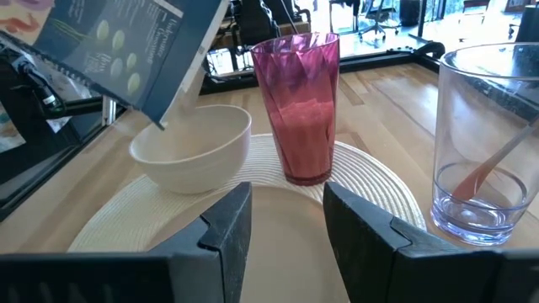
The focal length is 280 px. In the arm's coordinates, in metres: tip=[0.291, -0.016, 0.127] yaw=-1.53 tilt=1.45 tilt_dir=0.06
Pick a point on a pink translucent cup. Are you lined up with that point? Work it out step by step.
Pink translucent cup: pixel (299, 104)
Spot straight below the gripper: below the image
Offset right in the image ≈ 0.017 m
Offset up in the image ≈ 0.167 m
Image right, in the arm's axes = (cos(yaw), sin(yaw)) = (cos(-1.53), sin(-1.53)) = (0.041, -0.999)
Image up, in the arm's axes = (-sin(yaw), cos(yaw)) = (0.999, 0.041)
Move = offset right × image right + offset up × image up = 0.017 × (0.041, -0.999) + 0.167 × (0.999, 0.041) = (0.168, -0.010) m
New position = tip + move = (0.291, -0.016) + (0.168, -0.010) = (0.459, -0.026) m
Distance to move = √(0.168² + (-0.010)²) = 0.168 m
Lined up (within 0.02 m)? 0.168 ≥ 0.02, so no
